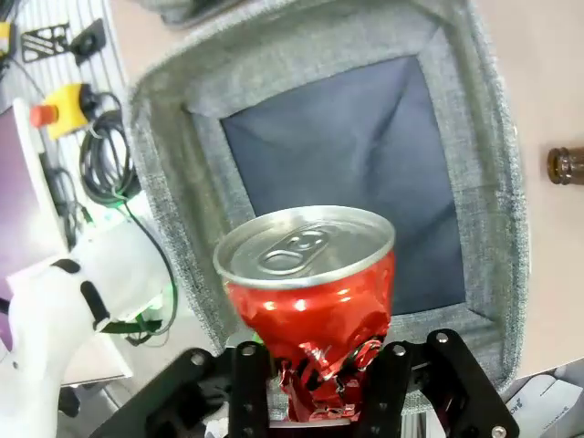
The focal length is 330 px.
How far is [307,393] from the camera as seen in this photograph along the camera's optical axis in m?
0.101

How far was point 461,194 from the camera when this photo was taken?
221mm

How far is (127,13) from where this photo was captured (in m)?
0.252

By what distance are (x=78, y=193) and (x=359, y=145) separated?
19.80 inches

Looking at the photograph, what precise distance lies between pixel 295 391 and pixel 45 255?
0.635 m

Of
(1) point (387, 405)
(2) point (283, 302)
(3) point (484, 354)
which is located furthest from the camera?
(3) point (484, 354)

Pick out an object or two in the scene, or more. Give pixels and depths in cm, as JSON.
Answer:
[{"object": "grey basket", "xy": [173, 182], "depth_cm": 22.2}, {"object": "crushed red can", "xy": [311, 292], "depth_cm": 9.9}]

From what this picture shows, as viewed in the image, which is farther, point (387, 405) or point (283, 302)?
point (283, 302)

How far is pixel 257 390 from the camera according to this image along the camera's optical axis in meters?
0.087

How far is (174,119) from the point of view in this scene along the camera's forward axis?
0.776 feet

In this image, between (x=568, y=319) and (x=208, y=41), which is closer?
(x=208, y=41)

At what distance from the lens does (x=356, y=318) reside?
10.2cm

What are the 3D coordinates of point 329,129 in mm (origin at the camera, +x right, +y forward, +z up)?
(27, 236, 72)

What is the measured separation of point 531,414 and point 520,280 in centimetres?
172.2

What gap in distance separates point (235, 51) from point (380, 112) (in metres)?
0.112

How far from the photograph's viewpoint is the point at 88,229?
1.576 ft

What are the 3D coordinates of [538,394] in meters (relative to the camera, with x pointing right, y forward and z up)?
(1.167, 1.117, -0.798)

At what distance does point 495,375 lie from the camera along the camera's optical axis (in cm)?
19.5
